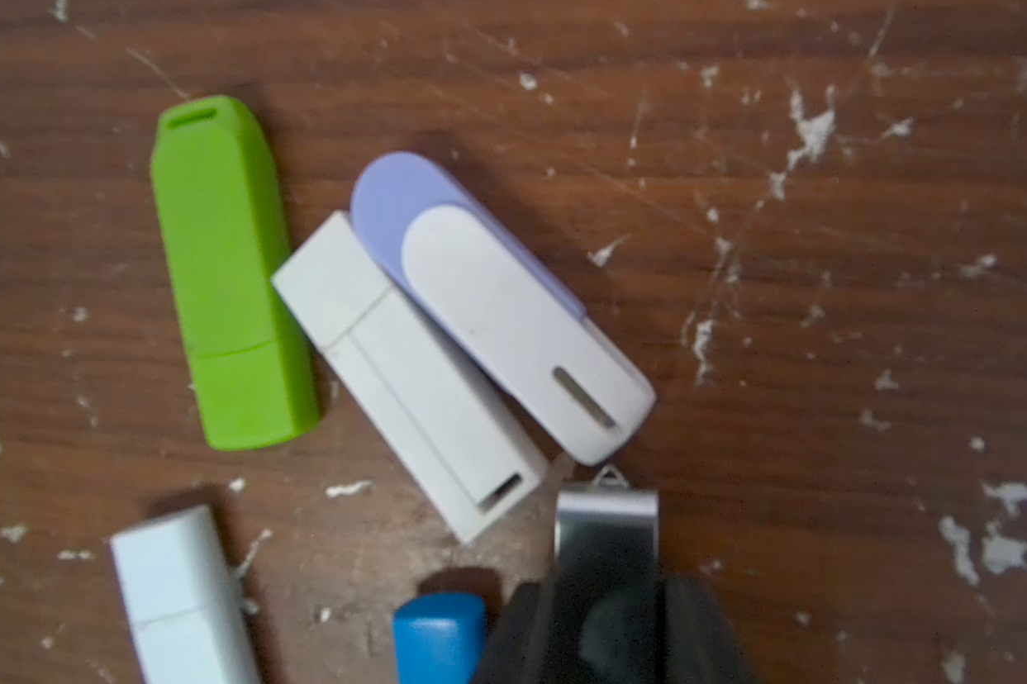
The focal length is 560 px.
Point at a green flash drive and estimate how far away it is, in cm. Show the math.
Pixel: (216, 193)
Edge pixels: (172, 285), (283, 262)
Size in the image = sqrt((283 - 172)**2 + (285 - 262)**2) = 113 px
Physical size ~ 2.1 cm
Depth = focal length * physical size / size in the image = 560 * 2.1 / 113 = 10.4 cm
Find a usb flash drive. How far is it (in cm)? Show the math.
Pixel: (475, 279)
Edge pixels: (365, 169), (631, 434)
Size in the image = sqrt((631 - 365)**2 + (434 - 169)**2) = 375 px
Physical size ~ 6.3 cm
Depth = focal length * physical size / size in the image = 560 * 6.3 / 375 = 9.4 cm
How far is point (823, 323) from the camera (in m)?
0.10
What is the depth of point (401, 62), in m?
0.10
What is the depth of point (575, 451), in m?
0.09
